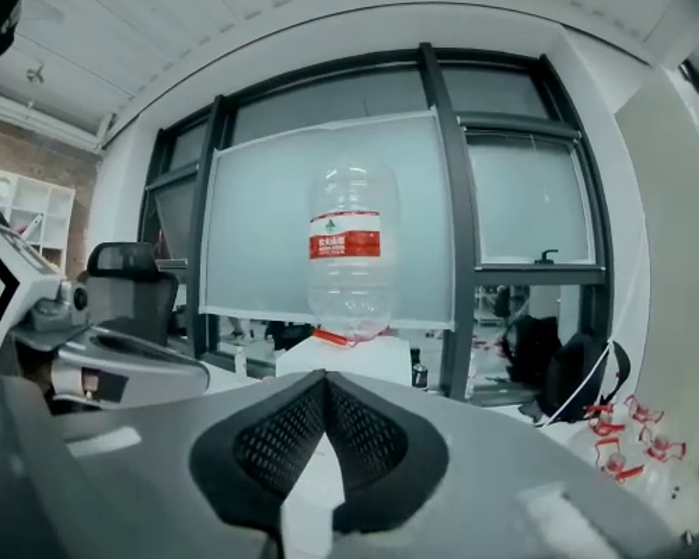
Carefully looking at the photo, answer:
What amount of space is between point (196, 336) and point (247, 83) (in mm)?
2003

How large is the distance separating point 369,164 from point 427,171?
29.33 inches

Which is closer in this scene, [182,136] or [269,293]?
[269,293]

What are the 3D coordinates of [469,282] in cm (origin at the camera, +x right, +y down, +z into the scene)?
(54.5, 1.5, 91.1)

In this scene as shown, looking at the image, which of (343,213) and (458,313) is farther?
(458,313)

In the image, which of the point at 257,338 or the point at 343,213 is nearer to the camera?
the point at 343,213

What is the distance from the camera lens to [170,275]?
31.79 inches

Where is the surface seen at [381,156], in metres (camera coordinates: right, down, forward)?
(0.188, -0.675, 1.074)

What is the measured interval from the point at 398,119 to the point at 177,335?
7.206 feet

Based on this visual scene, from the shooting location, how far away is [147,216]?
1461 mm

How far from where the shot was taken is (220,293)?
4.254 ft

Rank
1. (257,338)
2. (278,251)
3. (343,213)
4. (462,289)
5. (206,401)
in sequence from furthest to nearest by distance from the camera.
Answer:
(257,338) → (278,251) → (462,289) → (343,213) → (206,401)

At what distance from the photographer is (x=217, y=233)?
1301mm

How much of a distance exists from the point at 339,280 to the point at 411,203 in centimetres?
78.3

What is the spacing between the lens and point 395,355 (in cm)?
48.8

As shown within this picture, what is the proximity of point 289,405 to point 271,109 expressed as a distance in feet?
6.36

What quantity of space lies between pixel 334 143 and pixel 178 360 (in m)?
1.33

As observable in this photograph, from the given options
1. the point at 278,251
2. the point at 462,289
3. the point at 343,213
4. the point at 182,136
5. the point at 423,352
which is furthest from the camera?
the point at 182,136

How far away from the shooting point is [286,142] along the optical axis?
1195 millimetres

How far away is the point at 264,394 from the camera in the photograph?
74 mm

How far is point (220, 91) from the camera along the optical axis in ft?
4.01

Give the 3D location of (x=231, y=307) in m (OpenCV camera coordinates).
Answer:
(-0.774, 0.191, 1.278)

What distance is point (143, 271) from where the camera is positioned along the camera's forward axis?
0.72 m
